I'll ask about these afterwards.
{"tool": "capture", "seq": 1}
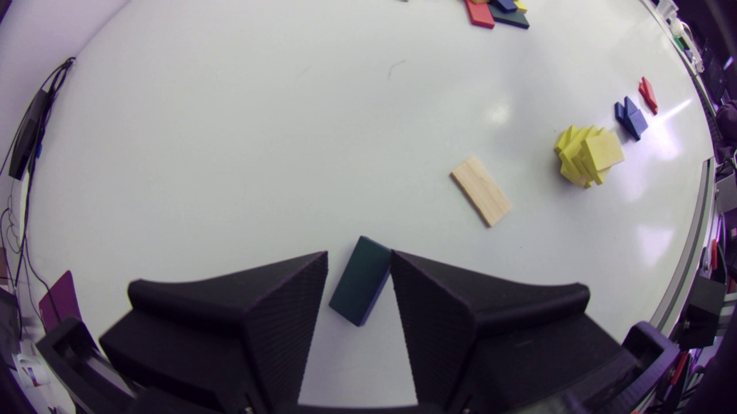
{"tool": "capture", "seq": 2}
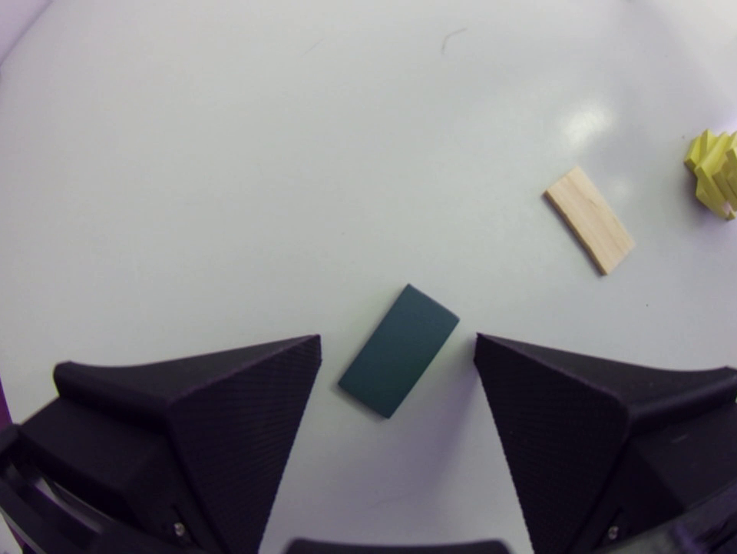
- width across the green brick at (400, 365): 2.2 cm
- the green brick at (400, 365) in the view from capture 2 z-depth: 11.2 cm
